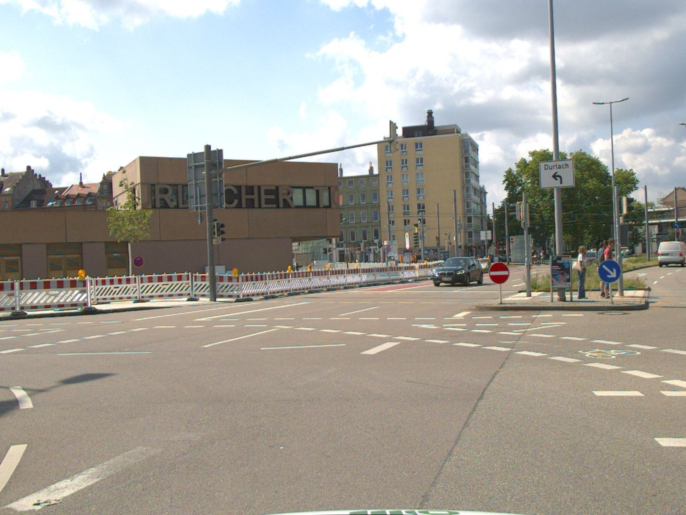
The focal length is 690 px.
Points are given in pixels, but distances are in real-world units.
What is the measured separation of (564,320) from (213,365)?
857cm

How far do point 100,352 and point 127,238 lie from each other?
22.2 metres

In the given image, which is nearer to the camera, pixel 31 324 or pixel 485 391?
pixel 485 391

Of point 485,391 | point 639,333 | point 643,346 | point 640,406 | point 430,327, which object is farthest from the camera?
point 430,327

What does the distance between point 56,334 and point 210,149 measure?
49.0ft

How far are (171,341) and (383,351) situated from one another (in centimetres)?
447

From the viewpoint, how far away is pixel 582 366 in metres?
9.18

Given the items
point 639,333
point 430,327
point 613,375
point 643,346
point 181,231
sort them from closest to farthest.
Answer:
point 613,375 < point 643,346 < point 639,333 < point 430,327 < point 181,231

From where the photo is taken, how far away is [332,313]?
1860 cm

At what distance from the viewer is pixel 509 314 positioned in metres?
17.1

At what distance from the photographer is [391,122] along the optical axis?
86.0ft

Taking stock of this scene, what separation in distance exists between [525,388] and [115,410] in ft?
14.5

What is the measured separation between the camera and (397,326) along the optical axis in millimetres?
14907

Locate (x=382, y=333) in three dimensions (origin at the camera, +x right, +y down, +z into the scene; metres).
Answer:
(0.79, 1.43, 13.67)

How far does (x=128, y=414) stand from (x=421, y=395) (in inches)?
118

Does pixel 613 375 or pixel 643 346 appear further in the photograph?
pixel 643 346

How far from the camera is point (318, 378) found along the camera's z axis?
8.76 meters

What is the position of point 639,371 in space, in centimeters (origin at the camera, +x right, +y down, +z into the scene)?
(375, 138, 865)

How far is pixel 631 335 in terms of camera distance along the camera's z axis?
477 inches

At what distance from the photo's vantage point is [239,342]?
1273cm

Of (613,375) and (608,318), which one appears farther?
(608,318)

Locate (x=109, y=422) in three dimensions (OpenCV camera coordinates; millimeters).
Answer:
(-2192, 1474, 6607)

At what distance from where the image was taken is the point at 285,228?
44530mm
